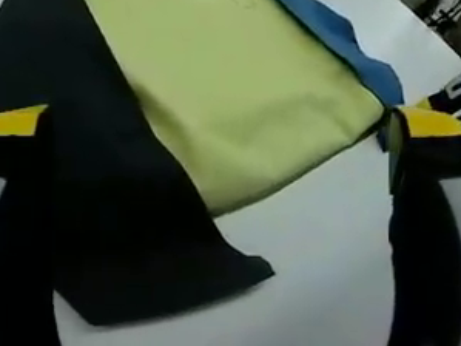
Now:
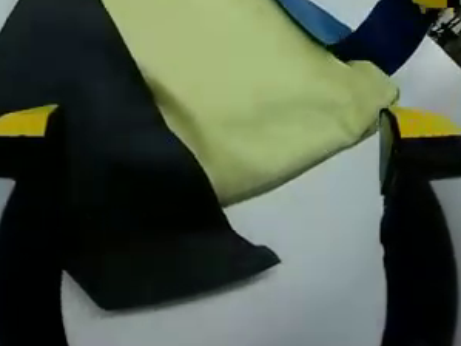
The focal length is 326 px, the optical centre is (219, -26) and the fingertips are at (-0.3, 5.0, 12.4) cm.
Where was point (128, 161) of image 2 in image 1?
[113, 171]
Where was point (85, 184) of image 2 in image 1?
[70, 194]
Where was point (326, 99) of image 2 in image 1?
[322, 99]
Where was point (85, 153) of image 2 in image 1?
[71, 160]
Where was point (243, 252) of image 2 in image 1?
[236, 263]
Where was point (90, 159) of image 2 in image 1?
[75, 166]
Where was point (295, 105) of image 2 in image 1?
[290, 106]
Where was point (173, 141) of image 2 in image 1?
[159, 148]
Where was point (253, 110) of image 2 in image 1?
[245, 113]
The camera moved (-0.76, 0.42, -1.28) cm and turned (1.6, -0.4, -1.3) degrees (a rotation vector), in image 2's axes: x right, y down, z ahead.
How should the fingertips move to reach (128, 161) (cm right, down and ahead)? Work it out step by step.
Match in image 1: (113, 171)
Lens distortion: too large to triangulate
Depth by eye ≈ 14.7 cm
Right of the camera ≈ -4.8 cm
Down from the camera ≈ 9.9 cm
From the fingertips = (right, down, depth) − fingertips = (-4.8, 9.9, 14.7) − (-0.3, 5.0, 12.4) = (-4.5, 4.9, 2.3) cm
Between the fingers? no
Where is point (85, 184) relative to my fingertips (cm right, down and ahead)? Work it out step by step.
Match in image 1: (70, 194)
Lens distortion: too large to triangulate
Depth by eye ≈ 13.0 cm
Right of the camera ≈ -6.8 cm
Down from the camera ≈ 10.7 cm
From the fingertips = (right, down, depth) − fingertips = (-6.8, 10.7, 13.0) − (-0.3, 5.0, 12.4) = (-6.5, 5.7, 0.6) cm
Between the fingers? no
